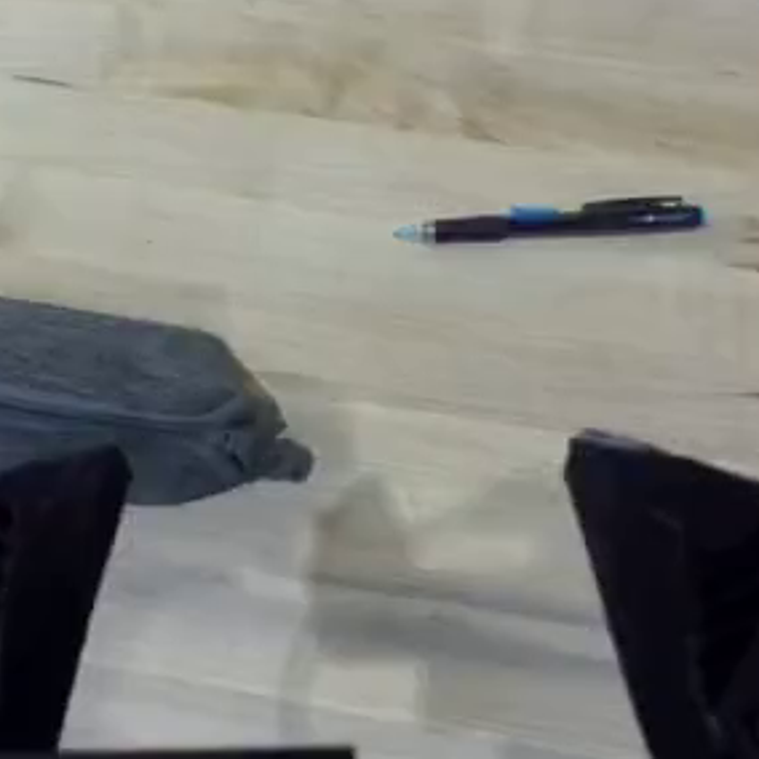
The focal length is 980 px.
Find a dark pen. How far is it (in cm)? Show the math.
Position in the image: (653, 215)
Opposite edges: (401, 229), (700, 212)
Apparent size = √((700 - 401)² + (229 - 212)²) = 299 px
Actual size ≈ 14.1 cm
Distance from the camera = focal length · actual size / apparent size = 980 · 14.1 / 299 = 46.2 cm
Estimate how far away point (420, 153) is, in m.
0.483
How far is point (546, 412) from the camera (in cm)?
46.5
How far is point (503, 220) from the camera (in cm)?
47.0
